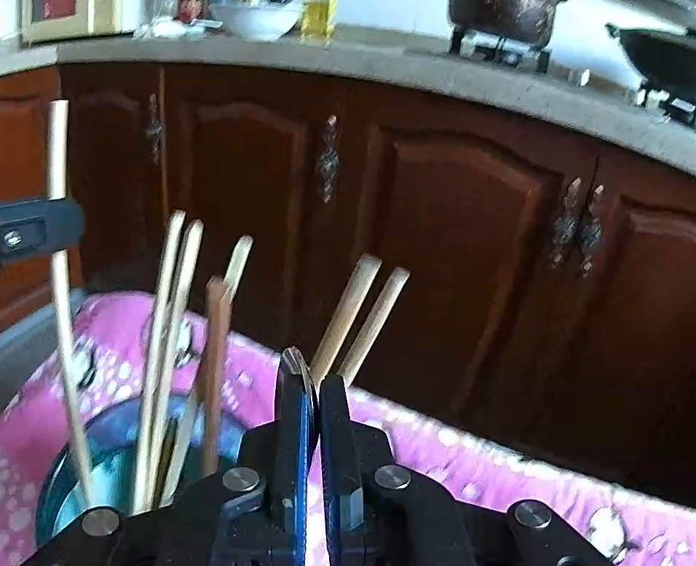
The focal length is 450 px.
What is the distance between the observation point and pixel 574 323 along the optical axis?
0.69 meters

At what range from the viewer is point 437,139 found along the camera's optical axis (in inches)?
25.79

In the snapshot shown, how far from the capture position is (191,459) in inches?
8.19

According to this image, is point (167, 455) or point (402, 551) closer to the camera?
point (402, 551)

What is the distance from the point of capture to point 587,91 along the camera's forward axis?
1.975 ft

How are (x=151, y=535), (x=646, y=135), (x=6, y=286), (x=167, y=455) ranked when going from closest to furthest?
(x=151, y=535)
(x=167, y=455)
(x=646, y=135)
(x=6, y=286)

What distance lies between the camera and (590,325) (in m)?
0.68

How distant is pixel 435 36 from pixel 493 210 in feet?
2.15

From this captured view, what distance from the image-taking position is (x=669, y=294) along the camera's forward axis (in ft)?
1.96

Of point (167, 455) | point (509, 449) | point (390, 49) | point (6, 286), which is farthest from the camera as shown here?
point (6, 286)

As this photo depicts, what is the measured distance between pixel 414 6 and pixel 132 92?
0.75 meters

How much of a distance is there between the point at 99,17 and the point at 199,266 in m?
0.80

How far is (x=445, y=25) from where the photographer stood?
1.02 m

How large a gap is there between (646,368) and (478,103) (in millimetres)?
537

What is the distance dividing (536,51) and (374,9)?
0.51 m

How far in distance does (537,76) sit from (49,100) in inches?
43.07

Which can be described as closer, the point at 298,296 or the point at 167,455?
the point at 167,455

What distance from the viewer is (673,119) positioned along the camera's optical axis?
0.69 meters

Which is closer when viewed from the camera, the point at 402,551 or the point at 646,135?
the point at 402,551

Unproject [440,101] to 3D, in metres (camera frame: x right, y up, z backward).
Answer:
(0.142, 0.267, -0.622)

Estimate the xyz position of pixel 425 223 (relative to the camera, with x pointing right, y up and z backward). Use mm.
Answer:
(128, 97, -724)

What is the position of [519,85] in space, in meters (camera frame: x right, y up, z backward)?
(0.244, 0.270, -0.551)

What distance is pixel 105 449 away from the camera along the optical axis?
0.628 feet
